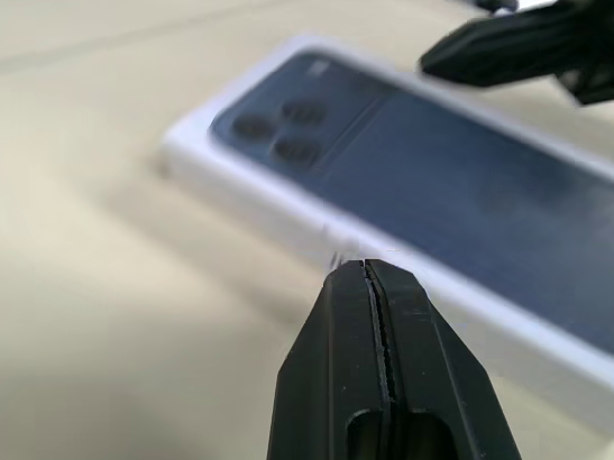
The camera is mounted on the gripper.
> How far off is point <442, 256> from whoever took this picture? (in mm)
120
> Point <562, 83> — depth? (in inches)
7.8
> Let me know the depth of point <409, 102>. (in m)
0.180
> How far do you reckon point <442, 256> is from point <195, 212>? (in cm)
9.1
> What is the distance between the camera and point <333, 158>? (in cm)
15.1
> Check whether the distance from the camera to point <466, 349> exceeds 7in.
No
